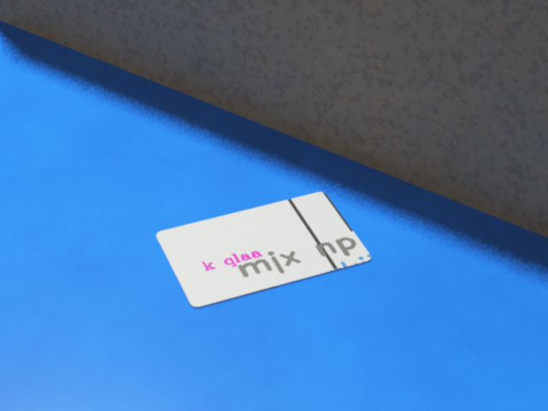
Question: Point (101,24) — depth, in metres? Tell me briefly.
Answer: The depth of point (101,24) is 0.622 m.

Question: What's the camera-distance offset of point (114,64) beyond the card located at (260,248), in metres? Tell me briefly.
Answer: How much farther point (114,64) is than the card located at (260,248) from the camera: 0.122 m.

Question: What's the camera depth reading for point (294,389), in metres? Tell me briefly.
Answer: Point (294,389) has a depth from the camera of 0.447 m.

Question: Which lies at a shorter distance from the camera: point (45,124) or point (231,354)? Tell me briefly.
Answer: Of point (45,124) and point (231,354), the one in front from the camera's view is point (231,354).

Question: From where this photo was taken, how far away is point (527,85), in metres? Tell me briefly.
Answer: Relative to the camera, point (527,85) sits at a depth of 0.484 m.

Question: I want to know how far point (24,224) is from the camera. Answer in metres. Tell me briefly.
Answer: The distance between the lens and point (24,224) is 0.525 m.

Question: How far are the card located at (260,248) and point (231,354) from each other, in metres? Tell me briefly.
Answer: The straight-line distance between the card located at (260,248) and point (231,354) is 0.067 m.

